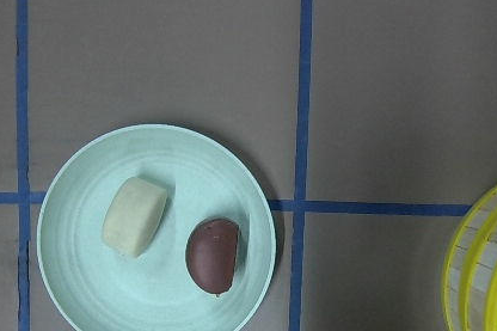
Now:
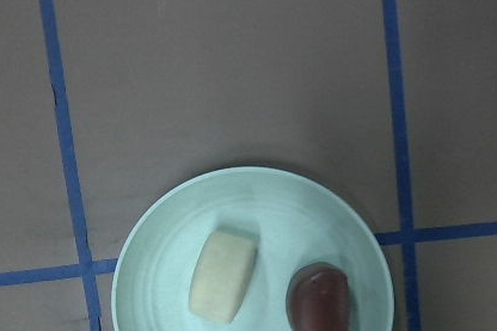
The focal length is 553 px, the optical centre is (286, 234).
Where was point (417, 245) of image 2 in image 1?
[306, 214]
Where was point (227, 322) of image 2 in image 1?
[133, 255]
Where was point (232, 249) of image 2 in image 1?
[144, 191]
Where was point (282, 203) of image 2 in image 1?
[196, 163]
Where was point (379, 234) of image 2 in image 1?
[275, 200]
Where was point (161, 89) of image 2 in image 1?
[108, 53]
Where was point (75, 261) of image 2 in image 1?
[15, 189]
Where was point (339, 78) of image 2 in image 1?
[257, 65]
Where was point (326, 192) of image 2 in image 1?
[230, 156]
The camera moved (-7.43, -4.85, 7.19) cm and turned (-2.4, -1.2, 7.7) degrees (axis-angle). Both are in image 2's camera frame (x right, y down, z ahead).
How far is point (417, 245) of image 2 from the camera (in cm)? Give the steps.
Same point in image 1: (306, 214)
Lens distortion: small
Without the rotation = (306, 214) rotated by (2.4, 1.2, -7.7) degrees = (313, 188)
Disparity in x = 313 - 417 = -104 px
Pixels from centre = 313 - 286 = 27 px
Depth = (focal length * move right - pixels from centre * move ahead) / disparity = (553 * (-7.43) - 27 * 7.19) / (-104) = (-4108.79 - 194.13) / (-104) = -4302.92 / (-104) = 41.4 cm
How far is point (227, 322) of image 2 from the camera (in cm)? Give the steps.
Same point in image 1: (133, 255)
Lens distortion: small
Without the rotation = (133, 255) rotated by (2.4, 1.2, -7.7) degrees = (148, 251)
Disparity in x = 148 - 227 = -79 px
Pixels from centre = 148 - 286 = -138 px
Depth = (focal length * move right - pixels from centre * move ahead) / disparity = (553 * (-7.43) - (-138) * 7.19) / (-79) = (-4108.79 - (-992.22)) / (-79) = -3116.57 / (-79) = 39.5 cm
